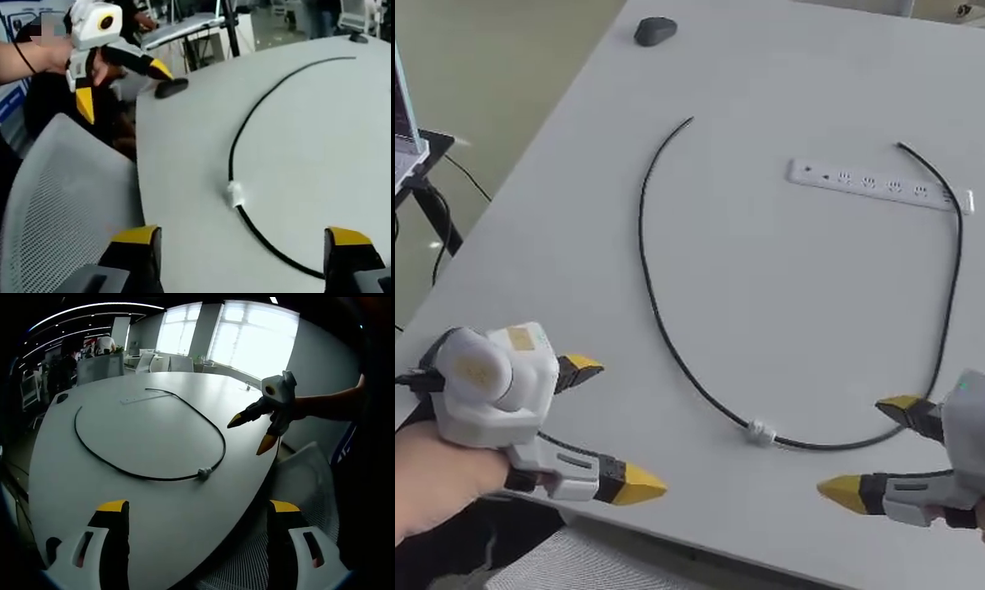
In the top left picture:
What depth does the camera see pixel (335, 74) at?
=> 37.0 centimeters
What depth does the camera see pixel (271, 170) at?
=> 24.3 centimeters
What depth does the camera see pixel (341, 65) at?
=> 39.7 centimeters
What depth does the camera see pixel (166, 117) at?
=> 43.0 centimeters
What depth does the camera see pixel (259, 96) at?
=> 38.3 centimeters
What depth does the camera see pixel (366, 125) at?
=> 23.0 centimeters
